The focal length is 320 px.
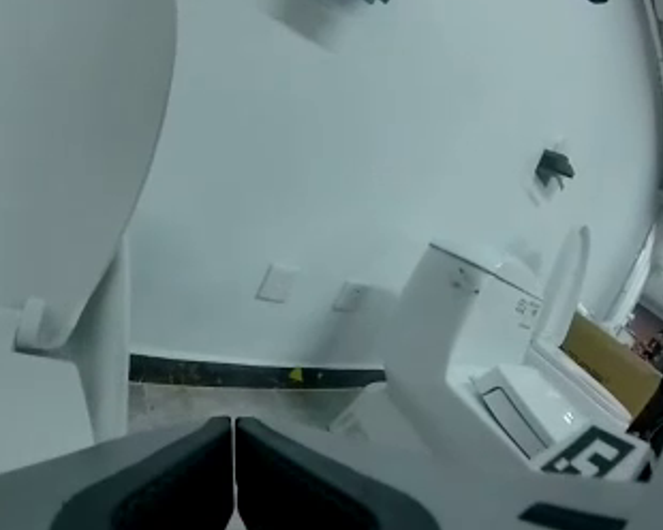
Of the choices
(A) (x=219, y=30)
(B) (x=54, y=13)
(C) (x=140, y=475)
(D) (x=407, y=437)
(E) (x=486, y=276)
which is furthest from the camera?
(D) (x=407, y=437)

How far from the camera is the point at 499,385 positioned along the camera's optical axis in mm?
606

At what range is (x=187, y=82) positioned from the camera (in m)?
0.466

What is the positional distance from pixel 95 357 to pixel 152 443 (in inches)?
6.54

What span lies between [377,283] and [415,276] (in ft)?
0.718

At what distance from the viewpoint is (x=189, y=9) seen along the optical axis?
41.1cm

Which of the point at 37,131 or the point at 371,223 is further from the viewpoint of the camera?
the point at 371,223

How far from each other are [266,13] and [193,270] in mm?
530

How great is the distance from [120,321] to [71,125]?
0.511 ft

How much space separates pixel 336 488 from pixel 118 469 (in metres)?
0.053

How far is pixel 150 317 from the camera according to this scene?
0.632m

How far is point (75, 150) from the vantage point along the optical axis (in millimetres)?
174

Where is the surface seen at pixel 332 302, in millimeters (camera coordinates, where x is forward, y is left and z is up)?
(915, -4, -105)

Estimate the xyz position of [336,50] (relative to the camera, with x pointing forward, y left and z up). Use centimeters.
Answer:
(59.0, -3.1, 43.0)

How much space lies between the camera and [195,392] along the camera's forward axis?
77.2 cm

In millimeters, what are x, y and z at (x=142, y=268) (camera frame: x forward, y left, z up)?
(572, 379, -8)

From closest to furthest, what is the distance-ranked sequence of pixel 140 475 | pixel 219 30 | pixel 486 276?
1. pixel 140 475
2. pixel 219 30
3. pixel 486 276

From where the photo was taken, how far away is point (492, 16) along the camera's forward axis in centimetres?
77.1

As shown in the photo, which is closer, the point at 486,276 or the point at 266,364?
the point at 486,276

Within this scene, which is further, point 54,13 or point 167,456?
point 54,13

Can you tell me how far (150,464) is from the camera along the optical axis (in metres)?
0.065

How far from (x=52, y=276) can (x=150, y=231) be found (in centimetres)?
40.2

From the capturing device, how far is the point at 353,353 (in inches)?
43.17
